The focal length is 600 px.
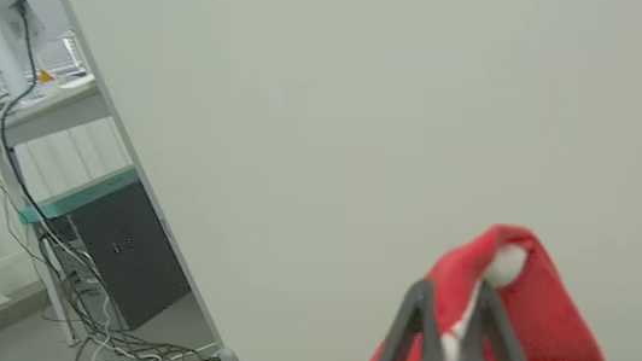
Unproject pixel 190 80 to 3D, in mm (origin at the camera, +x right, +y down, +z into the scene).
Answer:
(-180, -140, 950)

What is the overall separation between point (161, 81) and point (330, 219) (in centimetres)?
35.3

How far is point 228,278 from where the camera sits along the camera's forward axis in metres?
1.08

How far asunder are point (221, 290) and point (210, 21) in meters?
0.48

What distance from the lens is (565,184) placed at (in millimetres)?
573

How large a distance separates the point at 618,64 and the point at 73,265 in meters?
2.04

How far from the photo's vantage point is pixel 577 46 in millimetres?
525

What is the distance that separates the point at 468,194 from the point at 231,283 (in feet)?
1.82

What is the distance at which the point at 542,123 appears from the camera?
0.57 meters

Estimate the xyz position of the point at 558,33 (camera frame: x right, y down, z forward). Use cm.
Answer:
(21.5, -13.7, 53.4)

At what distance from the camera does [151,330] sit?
219.7 centimetres

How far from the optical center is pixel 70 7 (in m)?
1.03

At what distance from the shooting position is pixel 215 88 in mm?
914

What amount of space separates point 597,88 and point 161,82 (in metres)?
0.68

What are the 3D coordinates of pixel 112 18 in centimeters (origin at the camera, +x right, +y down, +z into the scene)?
(-29.8, -23.4, 101.0)

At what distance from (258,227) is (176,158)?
19.2cm

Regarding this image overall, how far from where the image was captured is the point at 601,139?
531mm

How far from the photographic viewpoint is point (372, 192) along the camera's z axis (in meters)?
0.77
